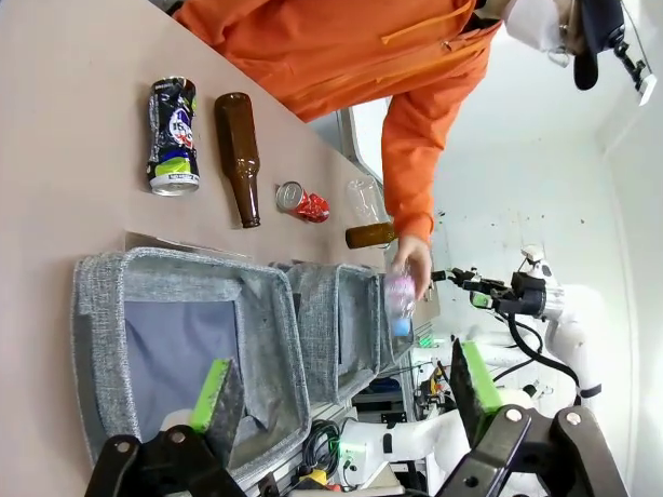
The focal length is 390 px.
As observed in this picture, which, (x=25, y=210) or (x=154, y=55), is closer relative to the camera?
(x=25, y=210)

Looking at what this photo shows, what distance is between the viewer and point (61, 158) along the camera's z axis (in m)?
0.294

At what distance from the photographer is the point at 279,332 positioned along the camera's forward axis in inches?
20.17

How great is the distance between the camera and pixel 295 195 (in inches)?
26.26

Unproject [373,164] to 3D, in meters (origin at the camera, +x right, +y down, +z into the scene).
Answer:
(0.152, -0.306, 1.400)

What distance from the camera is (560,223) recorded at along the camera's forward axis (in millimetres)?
3274

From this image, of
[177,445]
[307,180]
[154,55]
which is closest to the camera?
[177,445]

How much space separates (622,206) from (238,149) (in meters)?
3.731

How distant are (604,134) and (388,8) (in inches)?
137.13

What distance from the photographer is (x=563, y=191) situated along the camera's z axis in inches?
128.70

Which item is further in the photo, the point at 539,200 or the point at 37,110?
the point at 539,200

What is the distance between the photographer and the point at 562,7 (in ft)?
1.624

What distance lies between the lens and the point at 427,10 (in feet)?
1.758

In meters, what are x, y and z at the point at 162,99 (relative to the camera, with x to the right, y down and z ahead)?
(-0.189, -0.167, 0.390)

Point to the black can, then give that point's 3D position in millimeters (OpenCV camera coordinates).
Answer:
(173,136), at (-174, -123, 394)

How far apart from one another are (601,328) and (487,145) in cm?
321.4

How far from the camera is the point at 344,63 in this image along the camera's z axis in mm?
639

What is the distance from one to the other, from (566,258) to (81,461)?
385.2 centimetres

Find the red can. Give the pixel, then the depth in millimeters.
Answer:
(301, 202), 667 millimeters
